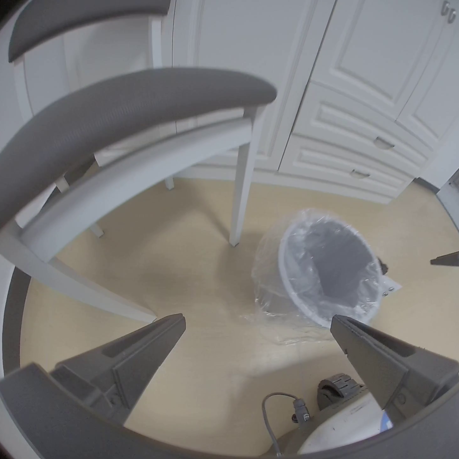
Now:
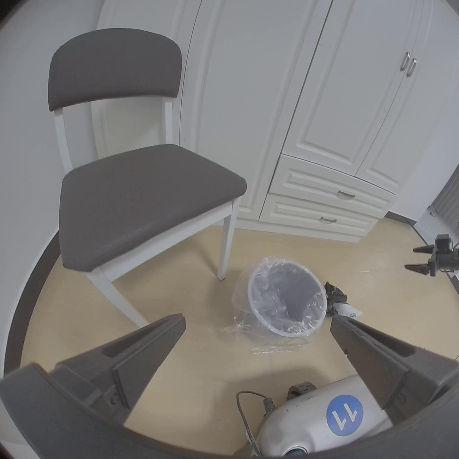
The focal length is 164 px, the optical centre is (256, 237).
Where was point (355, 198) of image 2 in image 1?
[393, 148]
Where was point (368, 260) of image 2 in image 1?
[399, 225]
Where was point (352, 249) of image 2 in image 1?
[382, 211]
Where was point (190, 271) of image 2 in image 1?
[195, 236]
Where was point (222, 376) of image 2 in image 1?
[240, 369]
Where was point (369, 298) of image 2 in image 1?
[402, 269]
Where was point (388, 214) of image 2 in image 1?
[417, 178]
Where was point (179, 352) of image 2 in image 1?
[185, 342]
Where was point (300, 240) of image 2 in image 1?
[326, 197]
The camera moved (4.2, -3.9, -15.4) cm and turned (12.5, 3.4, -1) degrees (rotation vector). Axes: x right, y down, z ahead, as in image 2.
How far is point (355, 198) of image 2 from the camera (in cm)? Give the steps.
Match in image 1: (393, 148)
Lens distortion: too large to triangulate
Depth by eye ~ 78.8 cm
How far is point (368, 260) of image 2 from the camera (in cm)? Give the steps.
Match in image 1: (399, 225)
Lens distortion: too large to triangulate
Depth by eye ~ 100.9 cm
